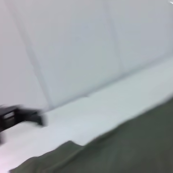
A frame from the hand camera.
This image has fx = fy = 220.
Input: What is the Euclidean distance between point (139, 20) and the shirt at (141, 144)? I need it in cm. Number only.
Output: 68
Input: Could you check which is nearer to the camera, point (83, 147) or point (63, 90)?
Output: point (83, 147)
Input: What is the depth value of point (161, 89)? I need it in cm. Number only.
Output: 84
Input: Is it point (27, 100) or the shirt at (141, 144) that's farther from the camera?
Output: point (27, 100)
